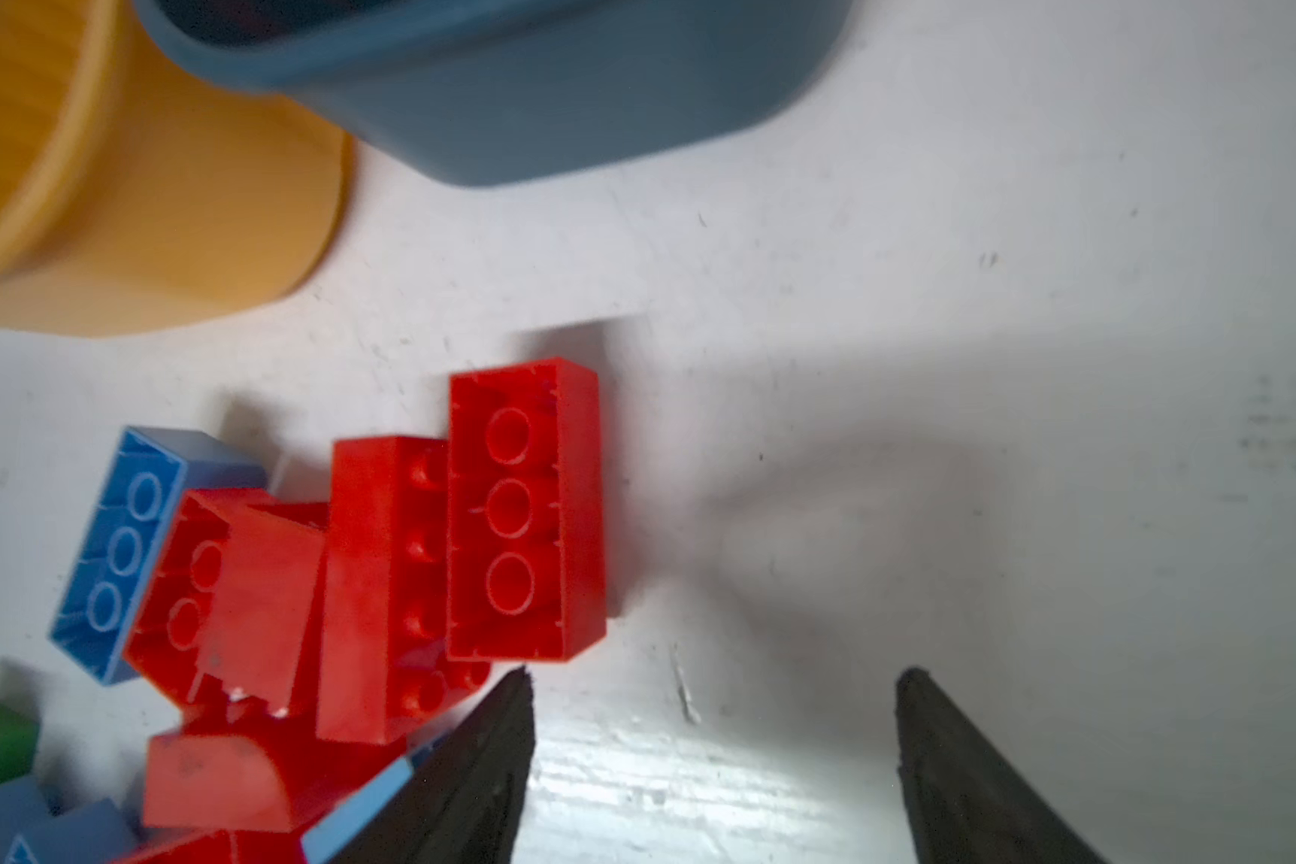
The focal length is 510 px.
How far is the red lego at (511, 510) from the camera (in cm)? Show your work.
Physical span: about 3.5 cm
Edges: (449, 510), (601, 510)
Apparent span = 601 - 449 = 152 px
Distance = focal length * physical span / apparent span = 510 * 3.5 / 152 = 11.7 cm
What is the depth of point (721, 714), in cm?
12.2
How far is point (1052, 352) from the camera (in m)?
0.113
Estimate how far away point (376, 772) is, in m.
0.133
